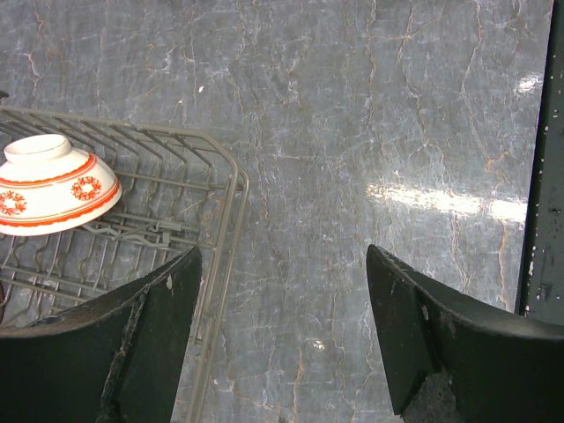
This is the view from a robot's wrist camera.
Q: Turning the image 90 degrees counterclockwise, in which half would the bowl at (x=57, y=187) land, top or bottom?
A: Bottom.
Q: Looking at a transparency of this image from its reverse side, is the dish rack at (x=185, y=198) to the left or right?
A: Right.
